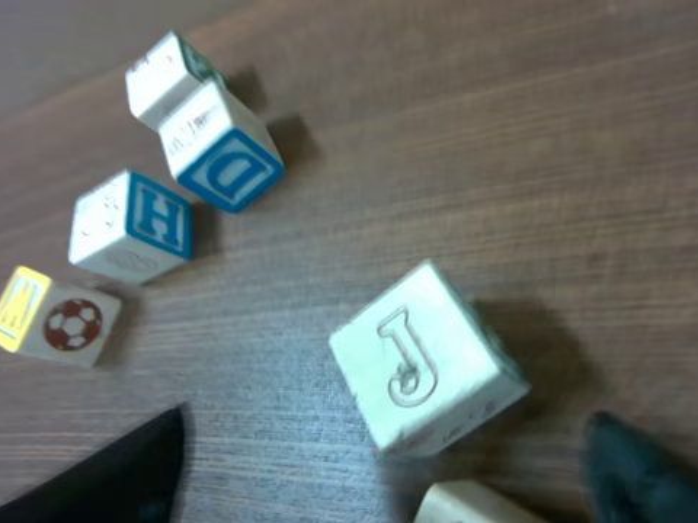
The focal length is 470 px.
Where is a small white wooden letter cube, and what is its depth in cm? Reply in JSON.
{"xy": [223, 157], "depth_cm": 16.6}
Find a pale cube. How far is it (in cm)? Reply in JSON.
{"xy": [51, 320], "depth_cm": 17.8}
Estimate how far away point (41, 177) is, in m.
0.282
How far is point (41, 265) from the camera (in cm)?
24.5
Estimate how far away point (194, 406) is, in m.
0.162
